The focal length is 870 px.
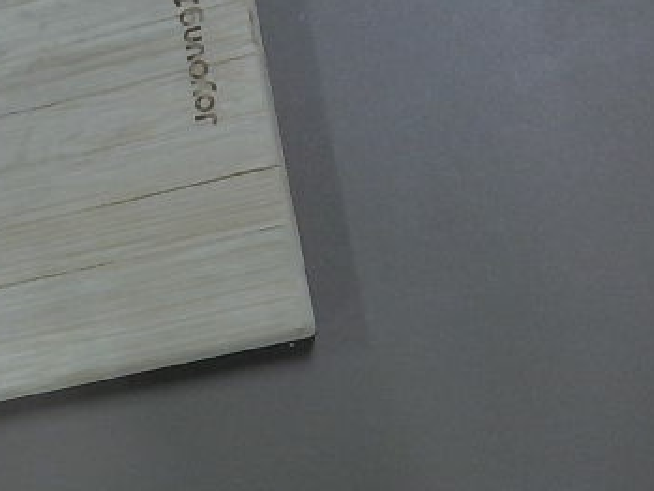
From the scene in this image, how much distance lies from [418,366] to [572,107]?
114 millimetres

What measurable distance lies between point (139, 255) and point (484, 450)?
5.88 inches

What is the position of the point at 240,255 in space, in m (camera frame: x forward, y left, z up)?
(0.326, 0.032, -0.004)

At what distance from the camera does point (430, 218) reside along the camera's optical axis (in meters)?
0.336

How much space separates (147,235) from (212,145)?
43mm

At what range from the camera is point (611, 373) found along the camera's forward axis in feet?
1.036

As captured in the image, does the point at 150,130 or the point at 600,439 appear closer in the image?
the point at 600,439

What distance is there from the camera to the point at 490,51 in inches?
13.57

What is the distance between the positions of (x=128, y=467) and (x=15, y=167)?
127 millimetres

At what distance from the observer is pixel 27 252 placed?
33.7 centimetres

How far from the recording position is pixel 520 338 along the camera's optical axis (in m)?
0.323

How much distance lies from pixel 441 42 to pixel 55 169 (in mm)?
159

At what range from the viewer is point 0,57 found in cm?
35.4

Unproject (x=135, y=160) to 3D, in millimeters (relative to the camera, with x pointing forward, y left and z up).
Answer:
(338, 74, 33)

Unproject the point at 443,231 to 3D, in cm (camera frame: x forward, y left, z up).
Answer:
(33.4, -4.4, 0.5)

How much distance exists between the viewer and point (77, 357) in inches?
12.89

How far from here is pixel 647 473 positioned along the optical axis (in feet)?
1.010

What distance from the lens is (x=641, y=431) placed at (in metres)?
0.311

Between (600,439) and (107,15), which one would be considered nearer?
(600,439)

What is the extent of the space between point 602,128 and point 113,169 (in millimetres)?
187
